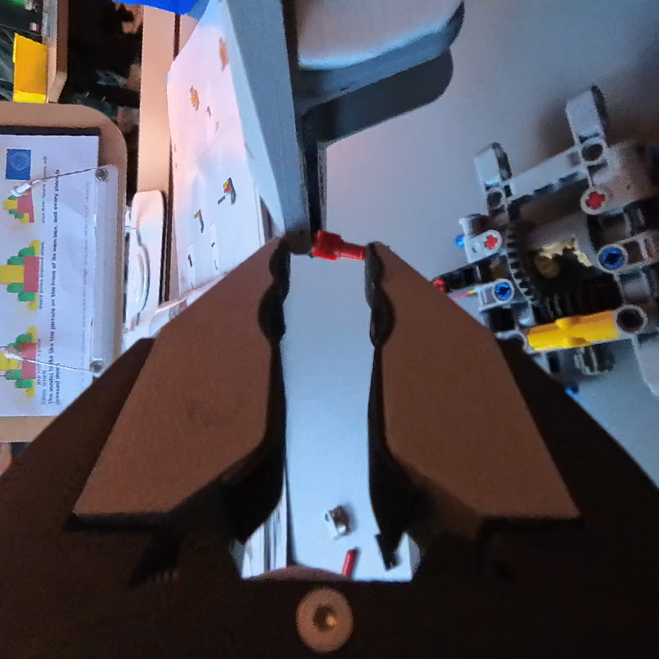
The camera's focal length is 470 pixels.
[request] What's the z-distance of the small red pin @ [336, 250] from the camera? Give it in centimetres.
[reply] 13.8 cm.
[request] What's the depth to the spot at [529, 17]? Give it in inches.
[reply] 6.3 in.
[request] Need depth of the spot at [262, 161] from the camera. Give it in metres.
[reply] 0.124 m.
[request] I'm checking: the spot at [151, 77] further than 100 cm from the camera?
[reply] No.
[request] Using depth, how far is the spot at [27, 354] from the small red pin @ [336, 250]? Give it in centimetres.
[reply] 45.6 cm.
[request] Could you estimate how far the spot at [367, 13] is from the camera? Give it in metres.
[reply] 0.110 m.
